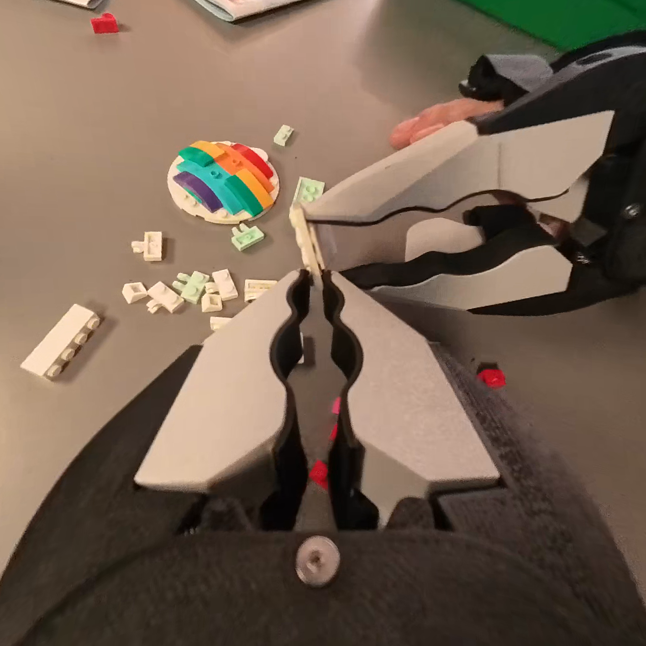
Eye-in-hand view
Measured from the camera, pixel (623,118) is 4.4 inches away.
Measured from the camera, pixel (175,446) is 2.8 inches away.
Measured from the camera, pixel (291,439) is 6.3 inches away.
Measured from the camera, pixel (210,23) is 11.2 inches away.
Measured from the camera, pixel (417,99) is 11.5 inches away.
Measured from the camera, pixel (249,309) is 4.3 inches away.
